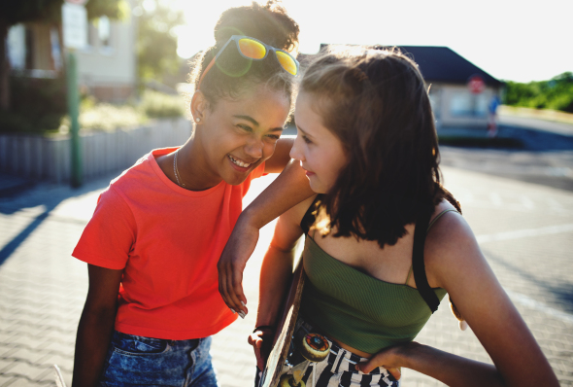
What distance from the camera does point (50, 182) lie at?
24.2 ft

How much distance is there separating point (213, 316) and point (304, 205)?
1.95 feet

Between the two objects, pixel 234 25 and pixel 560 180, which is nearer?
pixel 234 25

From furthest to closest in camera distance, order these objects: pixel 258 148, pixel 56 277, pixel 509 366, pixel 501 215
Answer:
pixel 501 215 → pixel 56 277 → pixel 258 148 → pixel 509 366

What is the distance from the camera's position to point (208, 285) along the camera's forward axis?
5.36ft

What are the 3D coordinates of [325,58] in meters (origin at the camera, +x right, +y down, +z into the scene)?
(0.13, -0.44, 1.31)

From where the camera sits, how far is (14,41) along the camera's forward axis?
15188 millimetres

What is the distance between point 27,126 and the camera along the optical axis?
882 centimetres

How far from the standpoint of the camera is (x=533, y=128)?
93.0 feet

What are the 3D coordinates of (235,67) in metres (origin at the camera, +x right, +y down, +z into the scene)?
(-0.19, -0.48, 1.52)

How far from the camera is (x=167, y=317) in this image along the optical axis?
5.07 ft

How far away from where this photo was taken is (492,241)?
6.47 metres

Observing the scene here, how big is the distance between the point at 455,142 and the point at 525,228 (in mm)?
14421

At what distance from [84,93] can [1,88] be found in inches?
125

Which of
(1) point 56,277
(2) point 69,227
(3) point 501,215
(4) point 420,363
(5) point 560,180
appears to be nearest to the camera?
(4) point 420,363

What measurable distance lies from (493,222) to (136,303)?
24.7ft

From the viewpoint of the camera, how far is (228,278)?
136cm

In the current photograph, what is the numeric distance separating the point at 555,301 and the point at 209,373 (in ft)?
14.6

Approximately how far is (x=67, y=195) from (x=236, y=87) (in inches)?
249

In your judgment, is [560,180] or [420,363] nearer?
[420,363]

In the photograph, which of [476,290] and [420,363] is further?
[420,363]

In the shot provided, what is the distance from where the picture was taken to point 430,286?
4.11 feet

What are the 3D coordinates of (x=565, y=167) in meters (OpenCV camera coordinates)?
(10.75, -0.99, 15.47)
